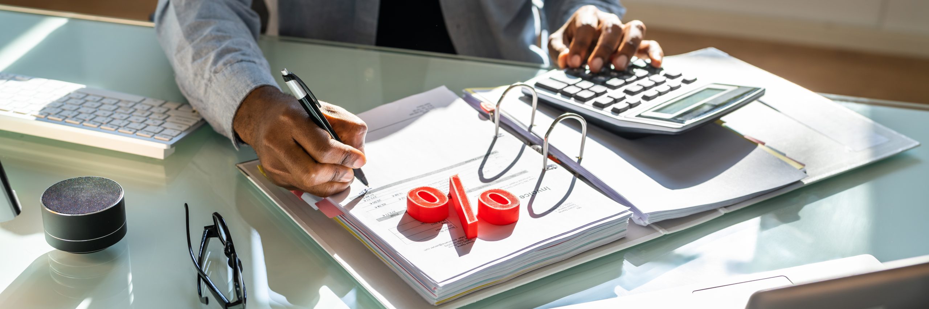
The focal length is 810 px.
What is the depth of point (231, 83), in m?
0.66
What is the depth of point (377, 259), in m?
0.53
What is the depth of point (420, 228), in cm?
53.2
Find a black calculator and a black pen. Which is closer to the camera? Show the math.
Black calculator: pixel (642, 98), depth: about 69.6 cm
Black pen: pixel (314, 109), depth: about 57.4 cm
Depths: 57.4 < 69.6
Closer to the camera: black pen
